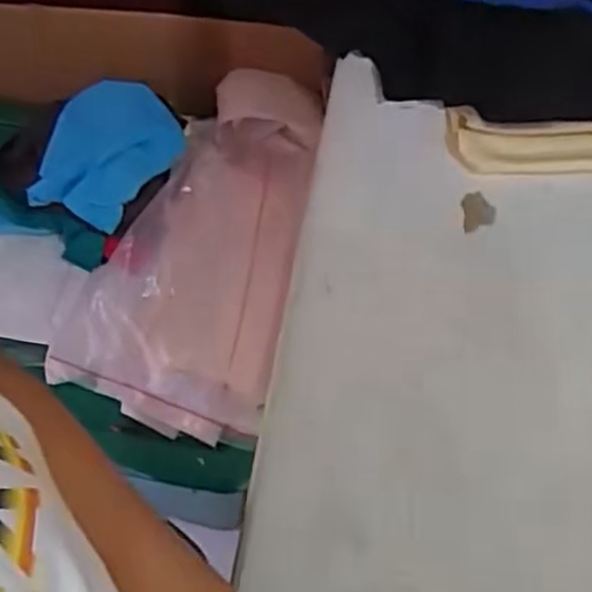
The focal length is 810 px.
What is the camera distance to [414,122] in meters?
0.618

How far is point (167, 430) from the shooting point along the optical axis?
0.877 meters

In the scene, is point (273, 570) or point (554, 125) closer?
point (273, 570)

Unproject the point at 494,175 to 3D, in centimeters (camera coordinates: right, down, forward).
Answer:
(14.1, -8.7, 60.0)

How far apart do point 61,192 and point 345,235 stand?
467mm

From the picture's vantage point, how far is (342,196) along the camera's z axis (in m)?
0.595

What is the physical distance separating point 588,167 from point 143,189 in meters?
0.509

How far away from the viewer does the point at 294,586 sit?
45.8 cm

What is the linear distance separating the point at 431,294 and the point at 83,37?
678 millimetres

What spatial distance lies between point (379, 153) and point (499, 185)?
8.8 centimetres

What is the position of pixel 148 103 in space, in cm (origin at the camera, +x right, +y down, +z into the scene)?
(-17.2, -22.4, 93.9)

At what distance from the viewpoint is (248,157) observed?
39.23 inches

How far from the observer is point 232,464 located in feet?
2.788

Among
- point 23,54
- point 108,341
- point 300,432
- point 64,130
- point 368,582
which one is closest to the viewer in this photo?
point 368,582

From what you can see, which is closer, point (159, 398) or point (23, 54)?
point (159, 398)

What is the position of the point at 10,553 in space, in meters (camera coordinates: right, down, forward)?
(-0.082, 0.074, 0.228)

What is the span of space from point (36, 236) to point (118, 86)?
217mm

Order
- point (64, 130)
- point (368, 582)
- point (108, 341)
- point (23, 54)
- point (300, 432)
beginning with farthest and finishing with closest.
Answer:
1. point (23, 54)
2. point (64, 130)
3. point (108, 341)
4. point (300, 432)
5. point (368, 582)

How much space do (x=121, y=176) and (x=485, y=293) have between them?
509 millimetres

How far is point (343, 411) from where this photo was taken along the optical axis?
0.523 metres

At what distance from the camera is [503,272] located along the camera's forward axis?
566 mm

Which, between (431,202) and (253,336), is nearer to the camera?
(431,202)

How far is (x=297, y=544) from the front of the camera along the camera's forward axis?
1.532ft
